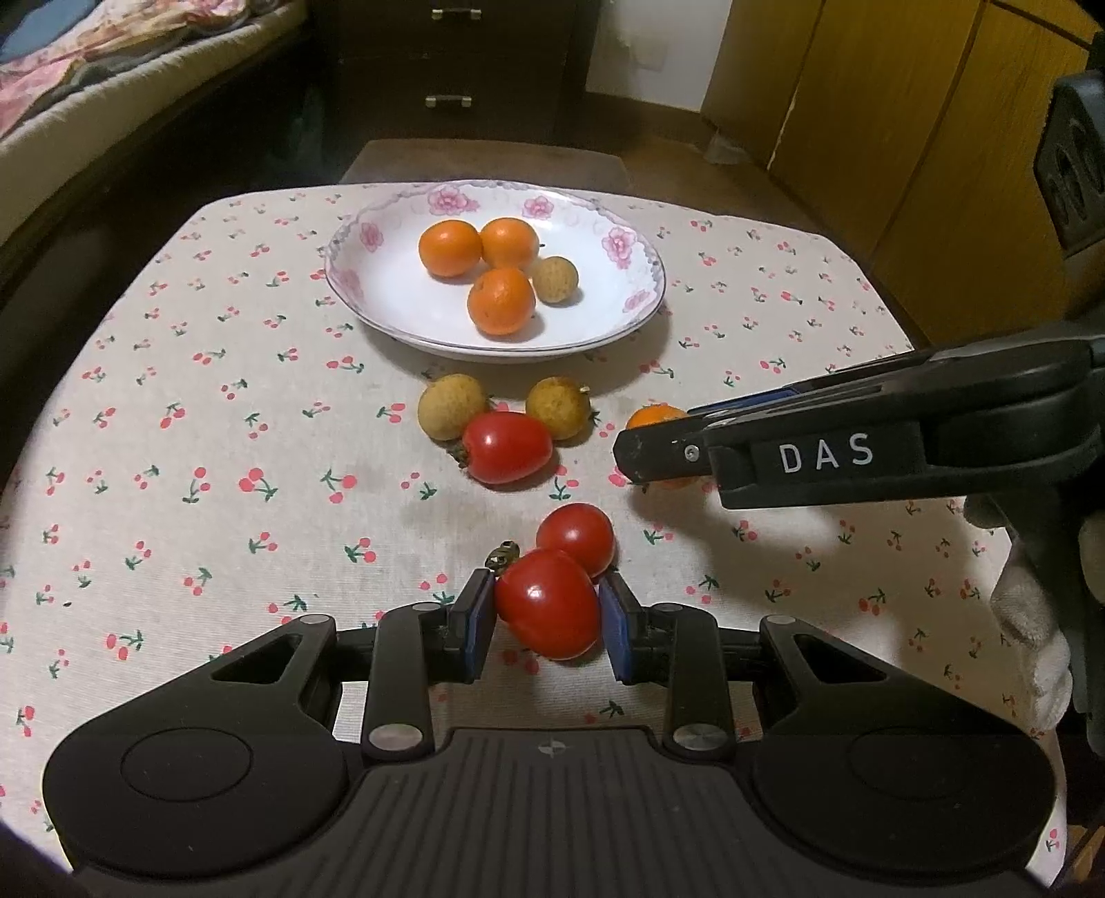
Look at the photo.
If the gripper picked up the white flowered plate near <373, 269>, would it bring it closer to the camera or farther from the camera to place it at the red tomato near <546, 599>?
closer
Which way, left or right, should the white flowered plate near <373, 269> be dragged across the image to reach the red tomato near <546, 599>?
right
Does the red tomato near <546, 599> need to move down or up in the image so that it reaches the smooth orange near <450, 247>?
up
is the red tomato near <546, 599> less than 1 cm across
no
